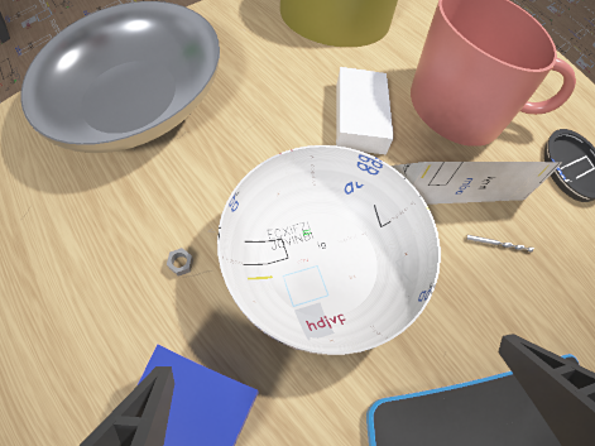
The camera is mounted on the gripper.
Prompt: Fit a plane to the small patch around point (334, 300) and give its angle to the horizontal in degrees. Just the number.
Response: 0

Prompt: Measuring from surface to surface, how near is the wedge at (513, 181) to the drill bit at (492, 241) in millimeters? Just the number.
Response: 24

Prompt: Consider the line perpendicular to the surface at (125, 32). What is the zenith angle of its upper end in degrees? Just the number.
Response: 41

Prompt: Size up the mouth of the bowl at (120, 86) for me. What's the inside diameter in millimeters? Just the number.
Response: 141

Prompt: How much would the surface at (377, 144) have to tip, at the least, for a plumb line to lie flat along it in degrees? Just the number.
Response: 0

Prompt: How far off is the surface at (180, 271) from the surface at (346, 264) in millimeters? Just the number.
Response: 92

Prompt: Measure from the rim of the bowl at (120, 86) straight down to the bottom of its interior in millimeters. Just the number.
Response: 35

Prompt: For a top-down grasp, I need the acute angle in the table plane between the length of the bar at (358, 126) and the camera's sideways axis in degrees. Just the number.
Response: 86

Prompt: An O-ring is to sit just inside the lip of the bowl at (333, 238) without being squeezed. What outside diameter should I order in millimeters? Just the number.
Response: 108

